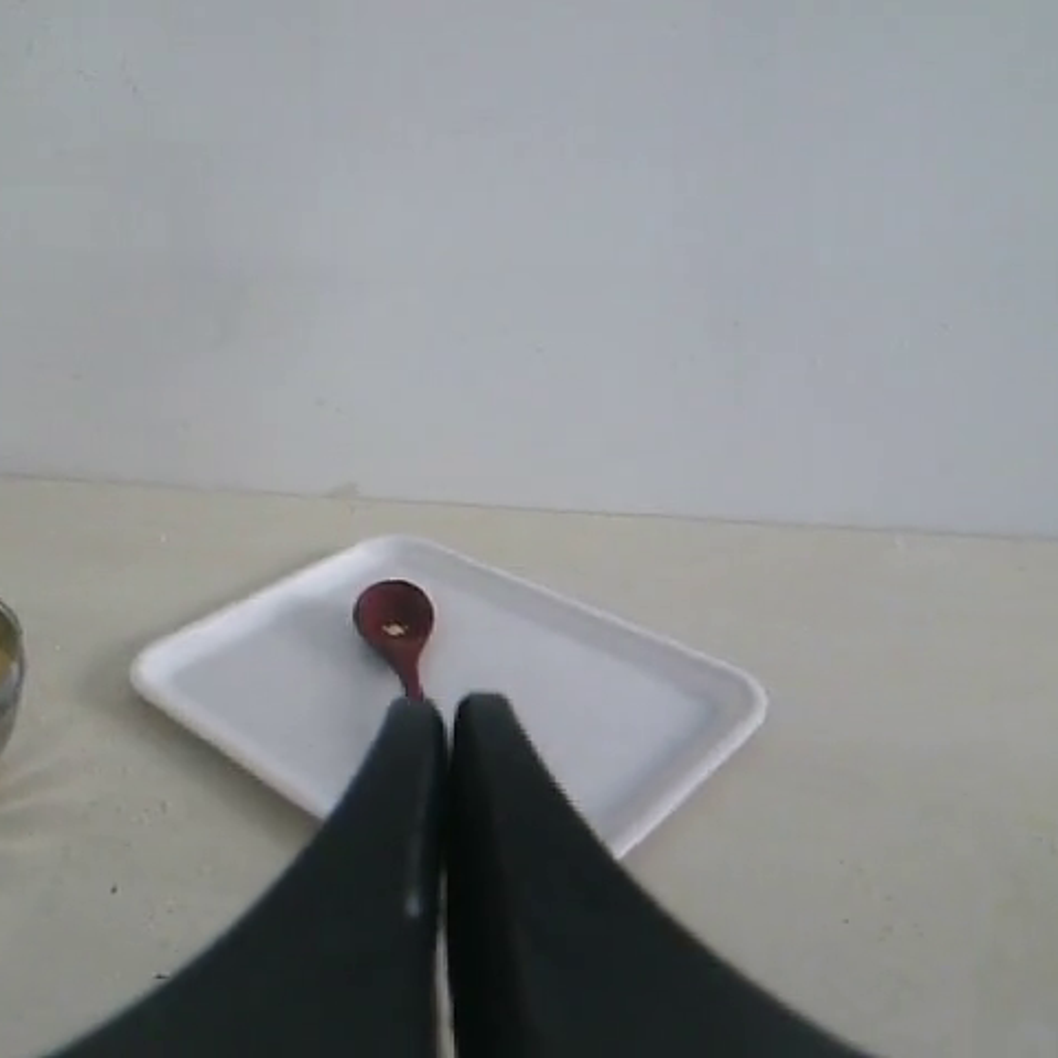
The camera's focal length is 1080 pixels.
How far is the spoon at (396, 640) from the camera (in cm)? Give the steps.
Actual size ≈ 3.1 cm
Endpoints: (364, 640), (426, 640)
Apparent size = 426 - 364 = 62 px
Distance from the camera = focal length × actual size / apparent size = 1080 × 3.1 / 62 = 54.0 cm
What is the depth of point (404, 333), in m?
0.665
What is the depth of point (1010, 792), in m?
0.450
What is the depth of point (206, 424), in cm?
72.3
